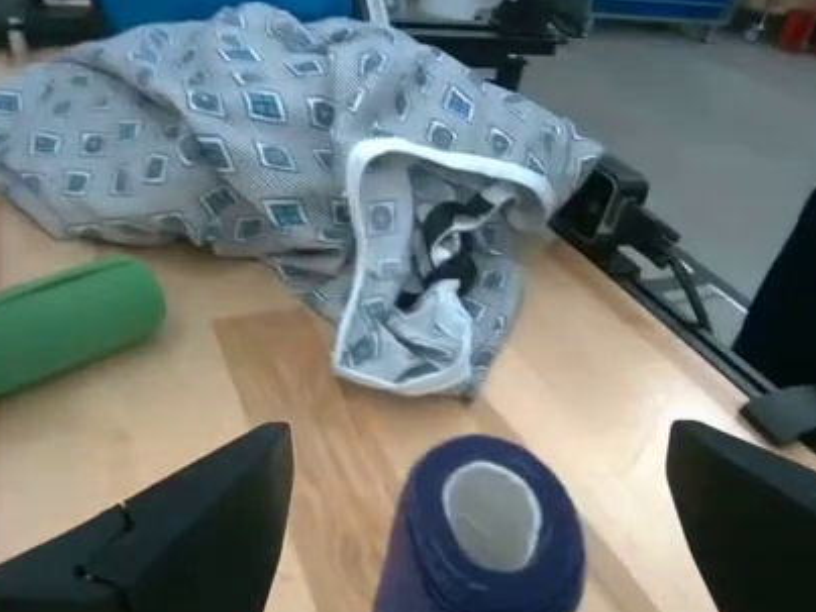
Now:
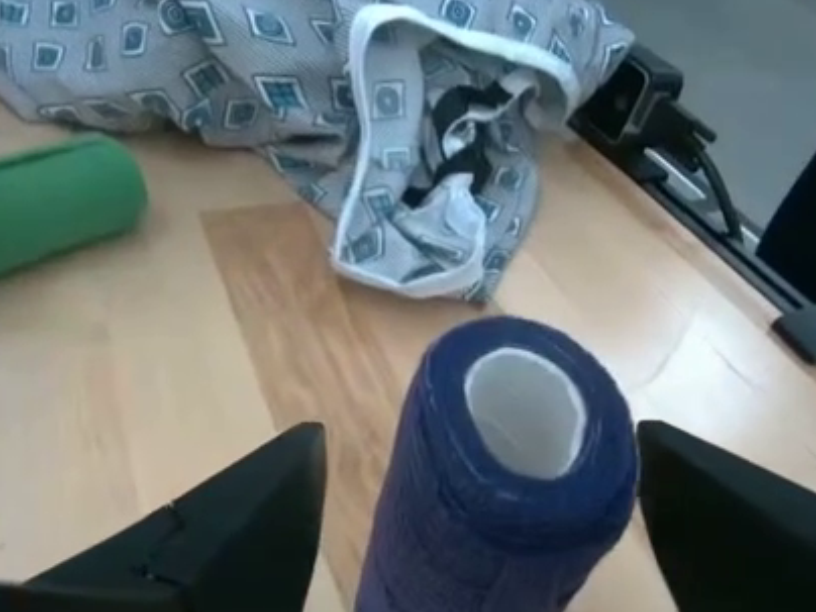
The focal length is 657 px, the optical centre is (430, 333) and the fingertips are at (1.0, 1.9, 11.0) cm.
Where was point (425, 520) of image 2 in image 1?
[413, 608]
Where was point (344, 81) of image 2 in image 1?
[342, 202]
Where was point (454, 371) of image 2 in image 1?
[435, 482]
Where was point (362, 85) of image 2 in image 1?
[358, 209]
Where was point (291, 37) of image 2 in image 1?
[295, 165]
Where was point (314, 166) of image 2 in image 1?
[314, 274]
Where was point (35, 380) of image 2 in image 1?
[64, 482]
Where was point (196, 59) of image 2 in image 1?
[210, 185]
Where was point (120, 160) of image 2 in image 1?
[143, 278]
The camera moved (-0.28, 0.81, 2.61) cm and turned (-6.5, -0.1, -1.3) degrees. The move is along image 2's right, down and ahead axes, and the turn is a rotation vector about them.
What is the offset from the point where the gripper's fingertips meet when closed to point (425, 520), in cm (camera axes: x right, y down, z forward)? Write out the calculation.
Same point in image 1: (413, 608)
Lens distortion: small
Without the rotation = (413, 608) rotated by (6.5, 0.1, 1.3) degrees = (410, 524)
Disparity in x = 410 - 425 = -15 px
Pixels from centre = 410 - 430 = -20 px
Depth = (focal length × move right - pixels from centre × move ahead) / disparity = (657 × (-0.28) - (-20) × 2.61) / (-15) = (-183.96 - (-52.2)) / (-15) = -131.76 / (-15) = 8.8 cm
Right of the camera = (x - centre x) × depth / focal length = (425 - 430) × 8.8 / 657 = -0.1 cm
Down from the camera = (y - centre y) × depth / focal length = (520 - 333) × 8.8 / 657 = 2.5 cm
Offset = (right, down, depth) - fingertips = (-0.1, 2.5, 8.8) - (1.0, 1.9, 11.0) = (-1.1, 0.6, -2.2) cm
Between the fingers? yes
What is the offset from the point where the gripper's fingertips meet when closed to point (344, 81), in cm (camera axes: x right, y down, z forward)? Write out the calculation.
Same point in image 1: (342, 202)
Lens distortion: small
Without the rotation = (342, 202) rotated by (6.5, 0.1, 1.3) degrees = (344, 120)
Disparity in y = 120 - 81 = 39 px
Pixels from centre = 120 - 333 = -213 px
Depth = (focal length × move down - pixels from centre × move ahead) / disparity = (657 × 0.81 - (-213) × 2.61) / 39 = (532.17 - (-555.93)) / 39 = 1088.1 / 39 = 27.9 cm
Right of the camera = (x - centre x) × depth / focal length = (344 - 430) × 27.9 / 657 = -3.7 cm
Down from the camera = (y - centre y) × depth / focal length = (81 - 333) × 27.9 / 657 = -10.7 cm
Offset = (right, down, depth) - fingertips = (-3.7, -10.7, 27.9) - (1.0, 1.9, 11.0) = (-4.7, -12.6, 16.9) cm
Between the fingers? no
